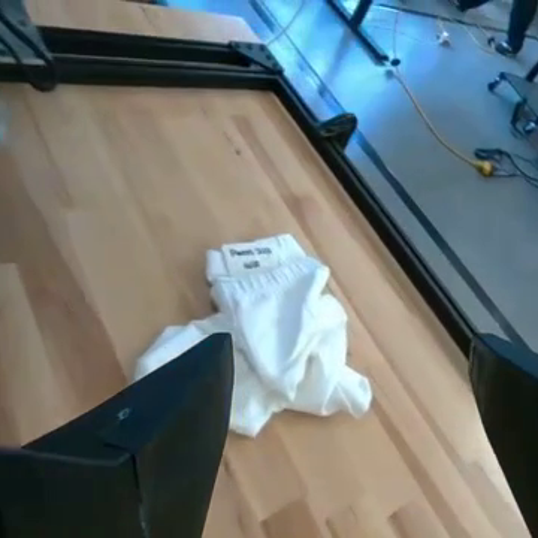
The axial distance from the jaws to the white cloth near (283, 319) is 11 in.
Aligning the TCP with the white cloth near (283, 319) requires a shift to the left.
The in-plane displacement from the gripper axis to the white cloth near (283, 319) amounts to 2 in left and 5 in down.
